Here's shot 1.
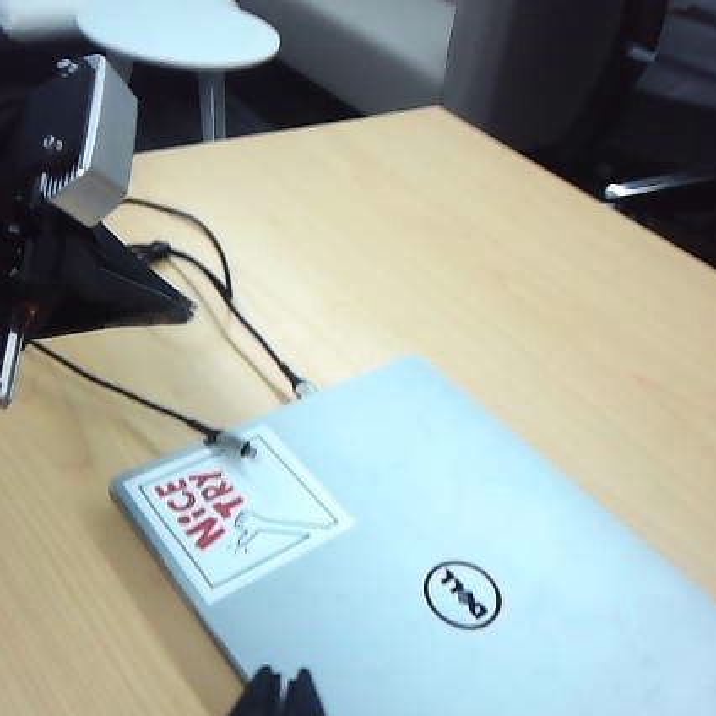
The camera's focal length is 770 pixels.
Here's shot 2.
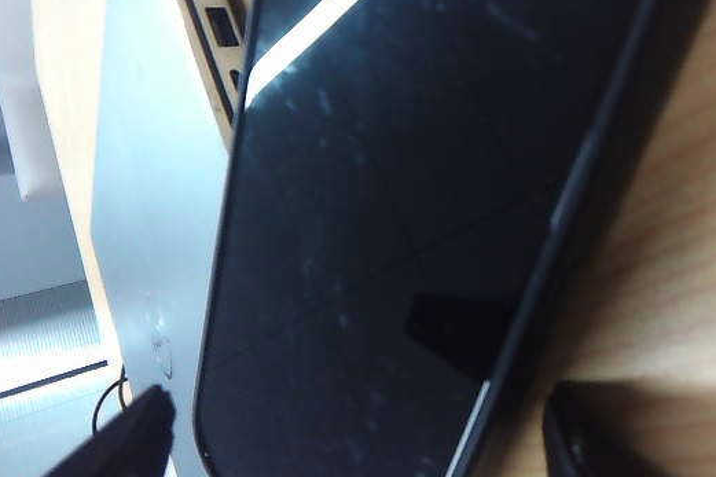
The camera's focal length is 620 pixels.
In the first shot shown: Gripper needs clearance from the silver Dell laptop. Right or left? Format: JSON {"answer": "left"}
